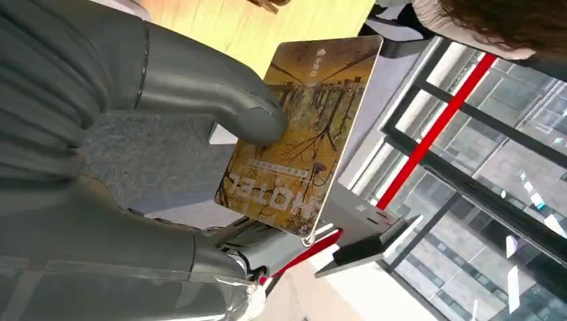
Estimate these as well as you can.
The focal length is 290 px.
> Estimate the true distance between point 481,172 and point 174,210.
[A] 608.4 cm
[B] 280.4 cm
B
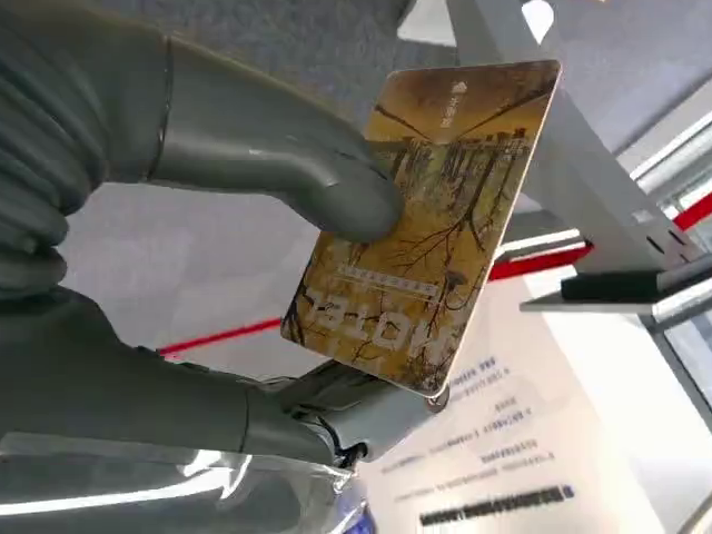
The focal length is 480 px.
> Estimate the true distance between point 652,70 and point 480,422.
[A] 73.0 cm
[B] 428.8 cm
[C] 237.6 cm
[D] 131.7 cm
C
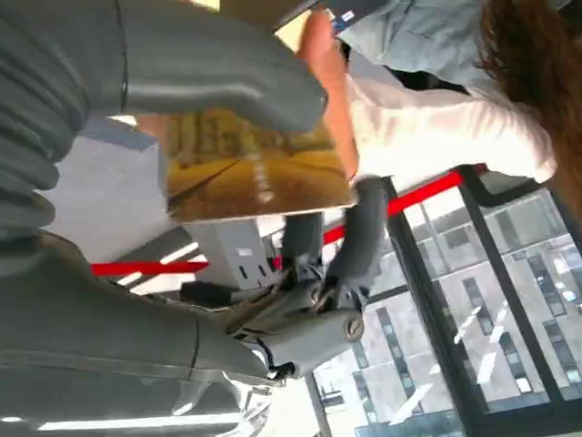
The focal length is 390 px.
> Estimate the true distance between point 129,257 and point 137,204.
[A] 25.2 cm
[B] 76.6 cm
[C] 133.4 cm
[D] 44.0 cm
B
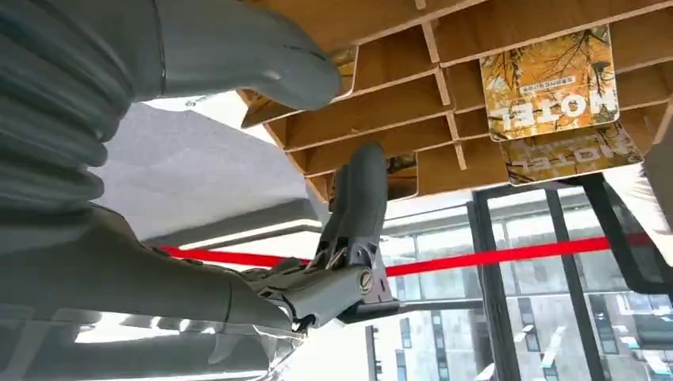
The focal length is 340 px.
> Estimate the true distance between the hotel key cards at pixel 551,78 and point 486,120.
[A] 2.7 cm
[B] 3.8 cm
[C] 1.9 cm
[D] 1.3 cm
B
